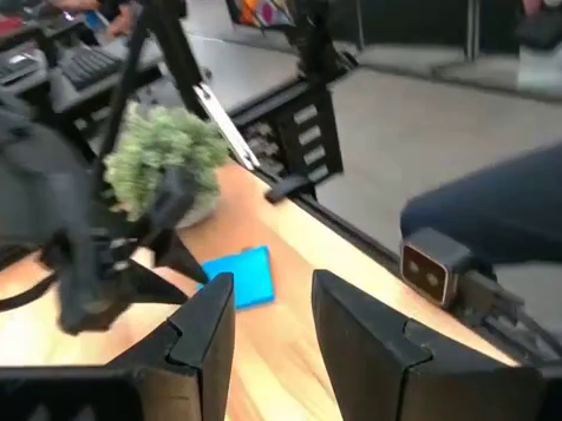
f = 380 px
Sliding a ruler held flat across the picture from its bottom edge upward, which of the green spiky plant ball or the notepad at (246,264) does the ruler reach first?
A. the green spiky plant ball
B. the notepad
B
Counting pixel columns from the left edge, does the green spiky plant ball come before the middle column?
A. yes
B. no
A
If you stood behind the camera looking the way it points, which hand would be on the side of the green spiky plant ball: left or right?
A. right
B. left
B
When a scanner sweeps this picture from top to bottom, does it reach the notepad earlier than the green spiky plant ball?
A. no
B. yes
A
